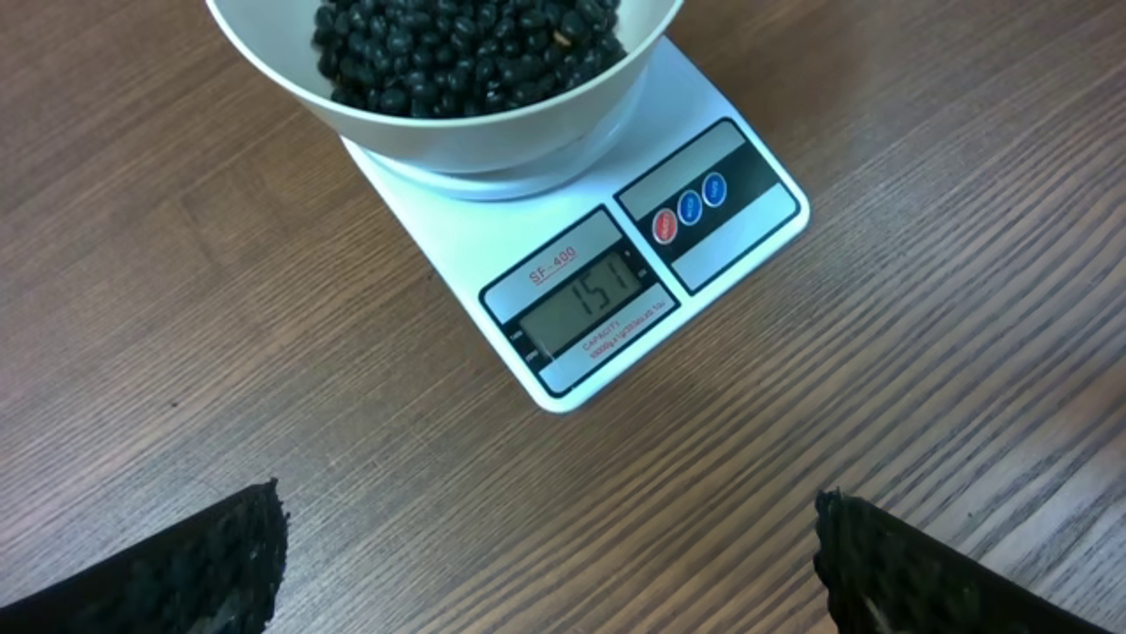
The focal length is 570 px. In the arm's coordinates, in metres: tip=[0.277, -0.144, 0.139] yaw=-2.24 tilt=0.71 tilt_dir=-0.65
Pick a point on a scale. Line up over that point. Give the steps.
Scale: at (588, 245)
Going straight down, the gripper lands at: (566, 488)
Offset right in the image ~ 0.008 m
Offset up in the image ~ 0.101 m
Image right, in the arm's axes = (cos(yaw), sin(yaw)) = (cos(-2.24), sin(-2.24)) = (-0.620, -0.784)
Image up, in the arm's axes = (-sin(yaw), cos(yaw)) = (0.784, -0.620)
Move = offset right * image right + offset up * image up = 0.008 * (-0.620, -0.784) + 0.101 * (0.784, -0.620) = (0.074, -0.069) m
Target = tip + move = (0.277, -0.144) + (0.074, -0.069) = (0.351, -0.213) m
Length of the move = sqrt(0.074**2 + (-0.069)**2) = 0.101 m
Lined up before moving (within 0.02 m)? 0.101 >= 0.02, so no
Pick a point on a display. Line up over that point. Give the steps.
Display: at (600, 289)
Going straight down, the gripper lands at: (566, 488)
Offset right in the image ~ 0.014 m
Offset up in the image ~ 0.082 m
Image right, in the arm's axes = (cos(yaw), sin(yaw)) = (cos(-2.24), sin(-2.24)) = (-0.620, -0.784)
Image up, in the arm's axes = (-sin(yaw), cos(yaw)) = (0.784, -0.620)
Move = offset right * image right + offset up * image up = 0.014 * (-0.620, -0.784) + 0.082 * (0.784, -0.620) = (0.056, -0.062) m
Target = tip + move = (0.277, -0.144) + (0.056, -0.062) = (0.333, -0.206) m
Length of the move = sqrt(0.056**2 + (-0.062)**2) = 0.084 m
Lined up before moving (within 0.02 m)? 0.084 >= 0.02, so no
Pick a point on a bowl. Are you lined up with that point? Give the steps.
Bowl: at (482, 143)
Going straight down, the gripper lands at: (566, 488)
Offset right in the image ~ -0.027 m
Offset up in the image ~ 0.109 m
Image right, in the arm's axes = (cos(yaw), sin(yaw)) = (cos(-2.24), sin(-2.24)) = (-0.620, -0.784)
Image up, in the arm's axes = (-sin(yaw), cos(yaw)) = (0.784, -0.620)
Move = offset right * image right + offset up * image up = -0.027 * (-0.620, -0.784) + 0.109 * (0.784, -0.620) = (0.102, -0.046) m
Target = tip + move = (0.277, -0.144) + (0.102, -0.046) = (0.379, -0.190) m
Length of the move = sqrt(0.102**2 + (-0.046)**2) = 0.112 m
Lined up (within 0.02 m)? 0.112 >= 0.02, so no
